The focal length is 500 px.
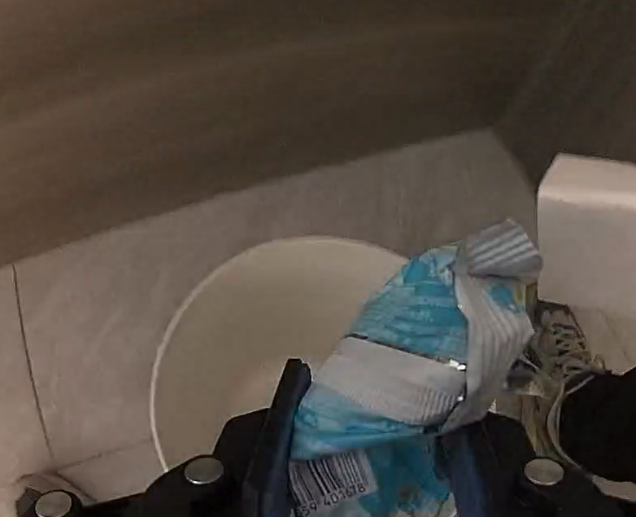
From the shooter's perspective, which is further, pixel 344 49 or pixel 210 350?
pixel 344 49

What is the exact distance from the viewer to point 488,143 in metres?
0.784

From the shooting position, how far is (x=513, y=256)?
87 mm

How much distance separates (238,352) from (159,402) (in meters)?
0.143

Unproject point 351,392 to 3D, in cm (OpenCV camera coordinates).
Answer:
(0.5, 2.3, 8.4)

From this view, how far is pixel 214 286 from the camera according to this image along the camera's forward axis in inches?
13.86

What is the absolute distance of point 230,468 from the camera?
0.268ft

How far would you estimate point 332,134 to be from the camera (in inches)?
25.97

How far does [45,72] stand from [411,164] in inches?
21.07

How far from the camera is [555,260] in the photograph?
119 millimetres

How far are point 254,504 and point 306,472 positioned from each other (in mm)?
19

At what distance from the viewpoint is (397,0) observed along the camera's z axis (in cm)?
47.3

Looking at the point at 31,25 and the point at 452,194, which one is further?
the point at 452,194

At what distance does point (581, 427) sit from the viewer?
0.439 m

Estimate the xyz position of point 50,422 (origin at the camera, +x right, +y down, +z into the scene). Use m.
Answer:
(-0.337, 0.199, 0.538)

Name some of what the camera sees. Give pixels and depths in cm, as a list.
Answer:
- shoe (555, 361): 52.4 cm
- blue wrapper (408, 361): 8.2 cm
- dark curved panel (221, 3): 40.5 cm
- white bin (221, 337): 40.5 cm

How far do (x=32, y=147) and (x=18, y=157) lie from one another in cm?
2.1

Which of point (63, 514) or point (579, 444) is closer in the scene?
point (63, 514)
